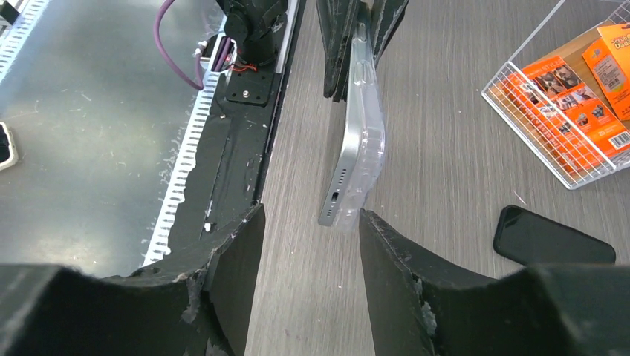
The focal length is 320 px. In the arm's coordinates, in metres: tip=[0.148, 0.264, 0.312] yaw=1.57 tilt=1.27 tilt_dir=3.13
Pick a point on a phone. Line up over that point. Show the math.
Phone: at (534, 240)
Where the gripper would land: (308, 276)
Offset right in the picture ~ 0.310 m
Offset up in the picture ~ 0.047 m
Picture right, in the arm's axes = (cos(yaw), sin(yaw)) = (cos(1.57), sin(1.57)) = (0.001, 1.000)
Picture up, in the arm's axes = (-sin(yaw), cos(yaw)) = (-1.000, 0.001)
Move = offset right * picture right + offset up * picture up = 0.310 * (0.001, 1.000) + 0.047 * (-1.000, 0.001) = (-0.047, 0.310) m
Goal = tip + move = (0.148, 0.264) + (-0.047, 0.310) = (0.101, 0.574) m
Distance to move = sqrt((-0.047)**2 + 0.310**2) = 0.314 m
Lined up before moving (within 0.02 m)? 0.314 >= 0.02, so no
